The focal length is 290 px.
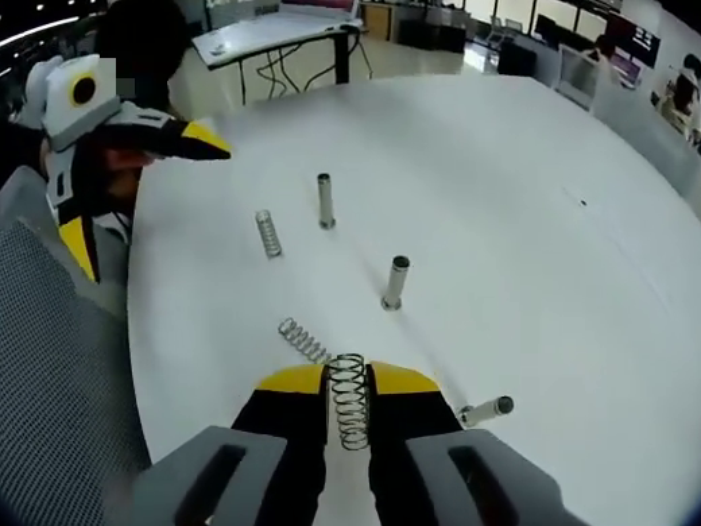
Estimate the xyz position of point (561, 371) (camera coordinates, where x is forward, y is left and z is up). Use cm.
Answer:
(19.2, -19.1, -10.3)

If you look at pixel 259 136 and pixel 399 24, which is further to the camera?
pixel 399 24

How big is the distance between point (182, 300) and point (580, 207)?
52.9cm

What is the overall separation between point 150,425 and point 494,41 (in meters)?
5.516

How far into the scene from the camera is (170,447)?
0.503 ft

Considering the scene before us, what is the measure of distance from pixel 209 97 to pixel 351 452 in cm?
268.5

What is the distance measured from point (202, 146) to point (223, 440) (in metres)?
0.226

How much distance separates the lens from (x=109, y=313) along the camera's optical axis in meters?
0.229

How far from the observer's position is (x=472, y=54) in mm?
3376

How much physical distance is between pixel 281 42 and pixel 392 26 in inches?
179.55

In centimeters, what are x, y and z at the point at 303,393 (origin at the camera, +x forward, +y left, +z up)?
(8.6, 1.5, -4.3)

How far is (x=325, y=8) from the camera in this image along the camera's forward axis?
361 millimetres

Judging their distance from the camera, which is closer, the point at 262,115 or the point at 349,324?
the point at 349,324

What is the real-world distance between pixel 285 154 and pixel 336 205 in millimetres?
132

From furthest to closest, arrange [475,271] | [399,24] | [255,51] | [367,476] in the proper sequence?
[399,24] → [255,51] → [475,271] → [367,476]

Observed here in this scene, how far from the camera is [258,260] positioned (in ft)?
0.861

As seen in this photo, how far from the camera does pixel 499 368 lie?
0.200 meters

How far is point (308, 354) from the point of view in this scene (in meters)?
0.211

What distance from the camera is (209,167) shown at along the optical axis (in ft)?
1.164

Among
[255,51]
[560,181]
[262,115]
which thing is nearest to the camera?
[255,51]

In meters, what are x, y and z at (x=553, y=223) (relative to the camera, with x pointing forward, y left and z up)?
(0.300, -0.265, 0.045)

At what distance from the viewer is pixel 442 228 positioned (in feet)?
0.952

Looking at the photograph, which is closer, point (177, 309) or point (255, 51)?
point (177, 309)
